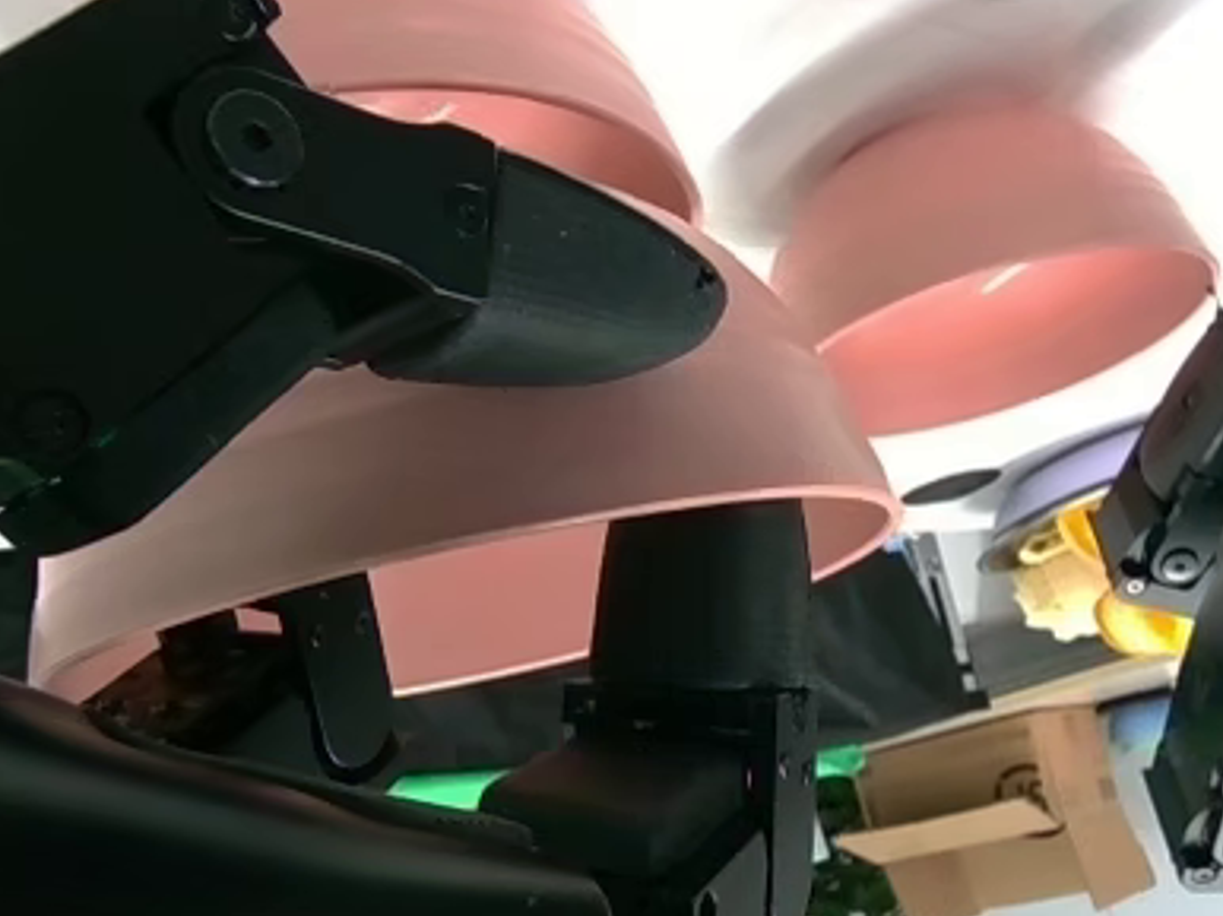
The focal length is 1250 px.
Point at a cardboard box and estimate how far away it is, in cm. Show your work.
Pixel: (996, 816)
Edges: (840, 838), (1117, 801)
Size in the image = sqrt((1117 - 840)**2 + (838 - 801)**2) = 279 px
Physical size ~ 47.5 cm
Depth = focal length * physical size / size in the image = 1250 * 47.5 / 279 = 212.8 cm
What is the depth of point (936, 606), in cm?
114.5
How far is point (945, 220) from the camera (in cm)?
28.7
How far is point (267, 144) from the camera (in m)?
0.081
